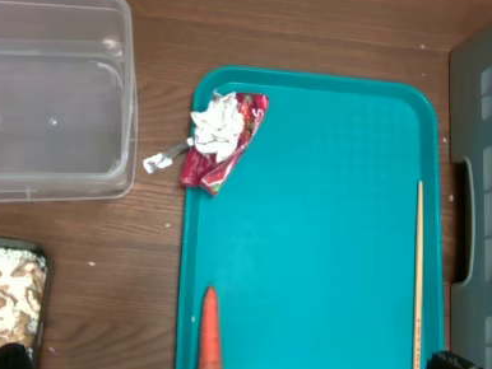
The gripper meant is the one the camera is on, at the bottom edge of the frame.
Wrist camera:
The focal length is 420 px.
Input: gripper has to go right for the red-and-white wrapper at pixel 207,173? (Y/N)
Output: N.
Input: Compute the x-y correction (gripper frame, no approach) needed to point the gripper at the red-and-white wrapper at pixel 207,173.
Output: 0.025 m to the left and 0.082 m down.
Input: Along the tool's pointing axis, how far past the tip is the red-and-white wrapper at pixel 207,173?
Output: Approximately 0.365 m.
